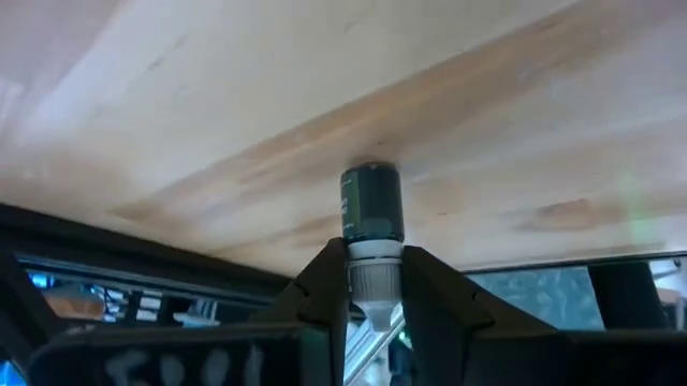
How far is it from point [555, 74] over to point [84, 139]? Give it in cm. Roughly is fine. 13
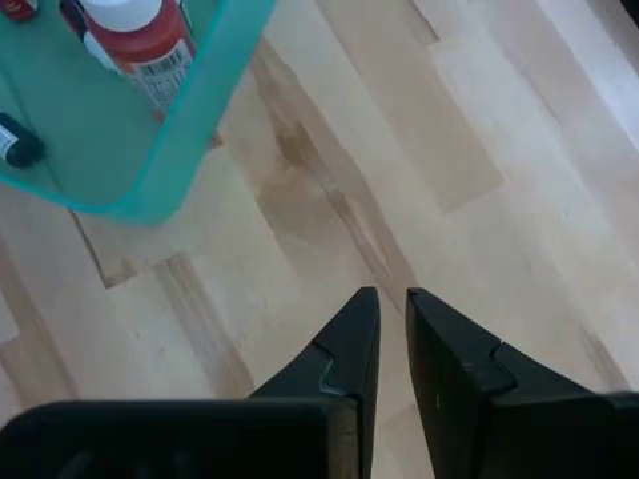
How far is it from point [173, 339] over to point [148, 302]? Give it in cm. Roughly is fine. 2
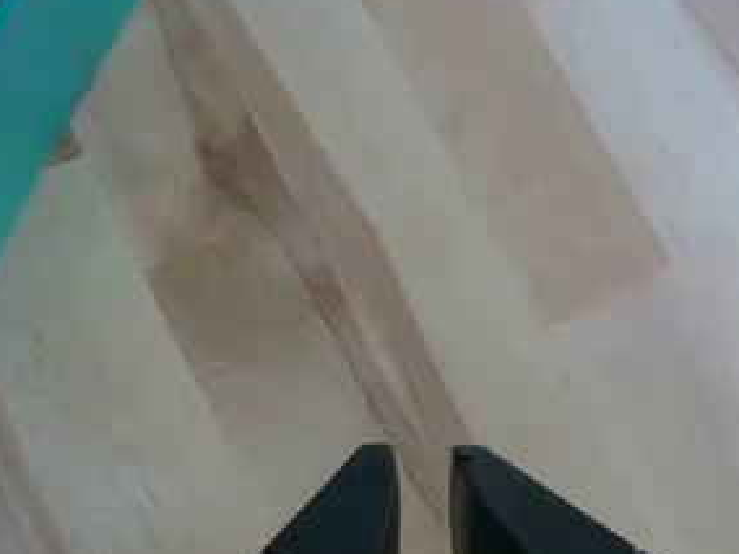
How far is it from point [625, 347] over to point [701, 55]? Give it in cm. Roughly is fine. 10
